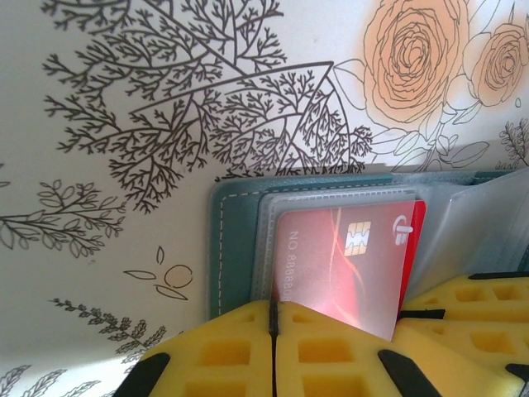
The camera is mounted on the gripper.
forward distance from the fingertips along the tool axis to the red VIP credit card @ column 340, row 258: 1.1 cm.
the red VIP credit card @ column 340, row 258 up/down offset (gripper frame): Up: 1.3 cm.
lateral gap from the fingertips to the red VIP credit card @ column 340, row 258: Right: 2.0 cm.
